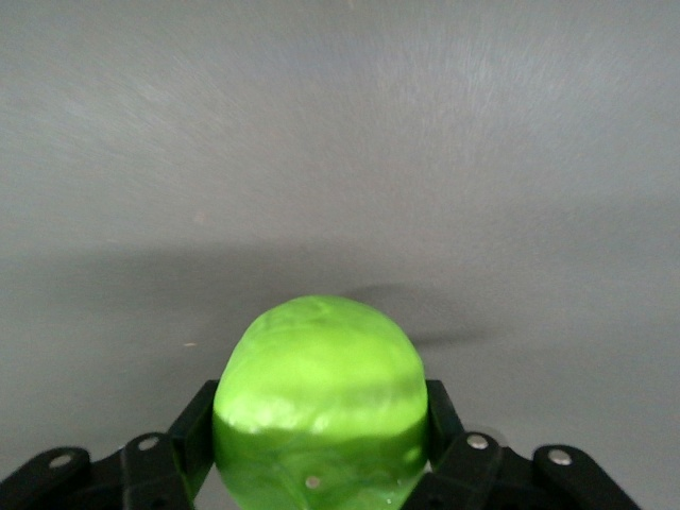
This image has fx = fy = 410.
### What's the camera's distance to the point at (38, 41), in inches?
6.5 inches

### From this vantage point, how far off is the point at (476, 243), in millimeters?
181 millimeters

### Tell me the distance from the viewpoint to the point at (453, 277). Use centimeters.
18.5 centimeters

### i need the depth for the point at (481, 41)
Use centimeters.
16.5 centimeters

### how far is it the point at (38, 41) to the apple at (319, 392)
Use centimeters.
17.8 centimeters

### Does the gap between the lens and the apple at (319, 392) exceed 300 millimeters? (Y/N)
N

